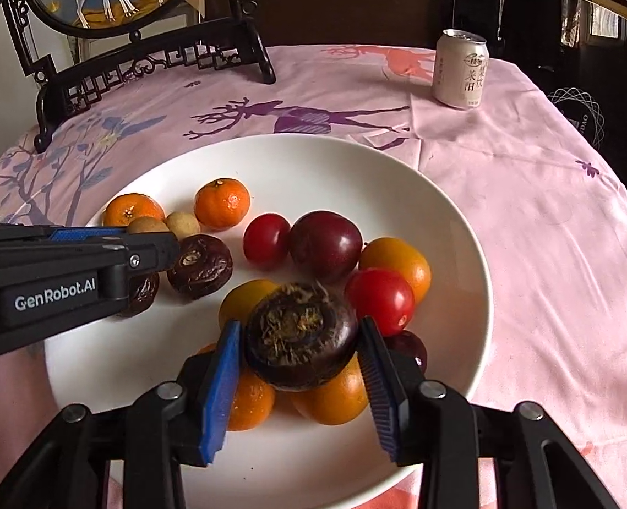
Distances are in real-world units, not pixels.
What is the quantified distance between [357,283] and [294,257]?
2.09 inches

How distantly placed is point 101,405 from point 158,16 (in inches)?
19.56

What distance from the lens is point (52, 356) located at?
0.136 m

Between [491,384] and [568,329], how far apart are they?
68 millimetres

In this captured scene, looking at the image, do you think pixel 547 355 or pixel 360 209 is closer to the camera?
pixel 547 355

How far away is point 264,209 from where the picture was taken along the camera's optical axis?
237mm

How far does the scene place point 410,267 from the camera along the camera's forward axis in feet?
0.533

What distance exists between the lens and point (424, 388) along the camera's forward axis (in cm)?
7.7

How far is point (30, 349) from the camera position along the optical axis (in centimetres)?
17.3

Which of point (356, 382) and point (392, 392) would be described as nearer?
point (392, 392)

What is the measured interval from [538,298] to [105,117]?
0.546 metres

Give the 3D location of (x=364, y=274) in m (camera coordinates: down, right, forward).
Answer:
(0.009, 0.022, 0.145)

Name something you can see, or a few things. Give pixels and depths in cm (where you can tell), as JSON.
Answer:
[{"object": "plum", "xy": [327, 246], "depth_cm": 17.3}, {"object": "dark water chestnut", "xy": [301, 341]}, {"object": "drink can", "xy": [462, 69], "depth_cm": 31.4}]

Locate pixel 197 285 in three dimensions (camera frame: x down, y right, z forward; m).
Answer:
(0.018, -0.065, 0.184)

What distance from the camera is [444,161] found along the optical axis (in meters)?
0.270

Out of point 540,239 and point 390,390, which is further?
point 540,239

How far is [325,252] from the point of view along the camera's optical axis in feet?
0.569

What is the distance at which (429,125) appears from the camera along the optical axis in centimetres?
31.9
